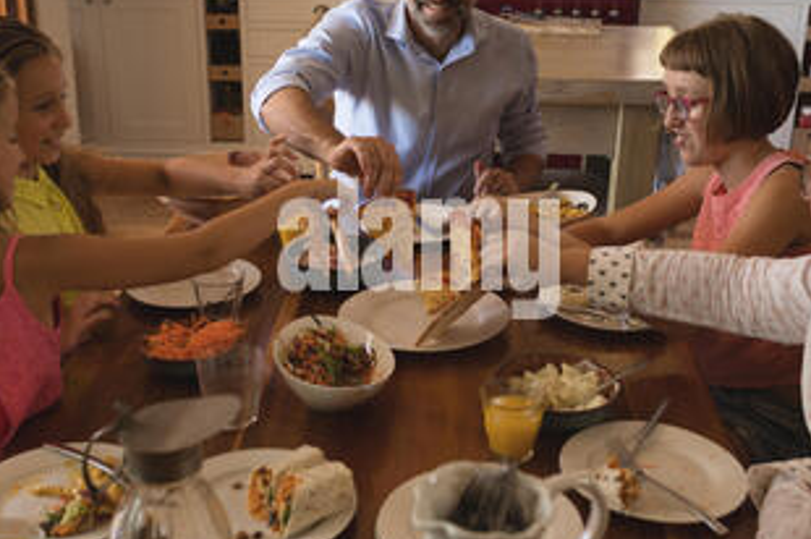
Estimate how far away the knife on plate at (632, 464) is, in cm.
118.3
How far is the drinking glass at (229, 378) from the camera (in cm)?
132.7
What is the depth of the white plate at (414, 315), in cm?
165.6
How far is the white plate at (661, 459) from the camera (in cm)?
124.9
